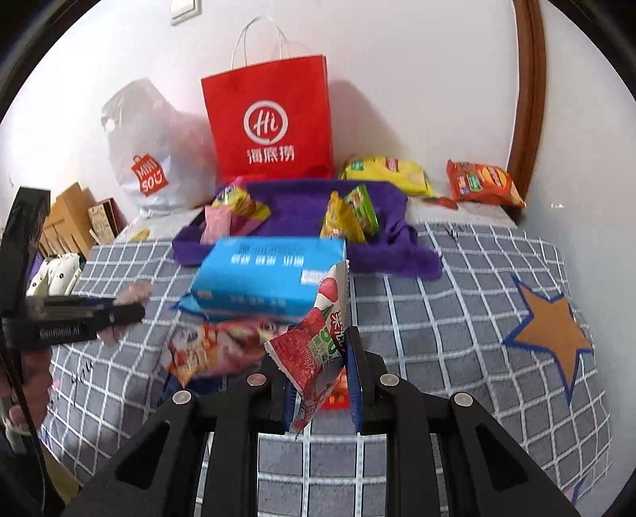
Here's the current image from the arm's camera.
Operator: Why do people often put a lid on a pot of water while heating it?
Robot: A lid traps heat, so the water boils sooner.
Operator: Tell me the distance between the camera and the point near (286,203). Give it in m. Just the number.
Robot: 0.439
Operator: If I'm looking through this camera, how far away is the pink packet near (133,294)? Give it in m. Just the number.
Robot: 0.179
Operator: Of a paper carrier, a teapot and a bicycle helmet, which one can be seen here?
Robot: Carrier
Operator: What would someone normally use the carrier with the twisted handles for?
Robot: It is normally used for carrying shopping or gifts.
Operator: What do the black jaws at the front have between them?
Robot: A shiny red and white snack packet
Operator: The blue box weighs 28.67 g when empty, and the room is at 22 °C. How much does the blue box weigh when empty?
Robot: 28.67 g
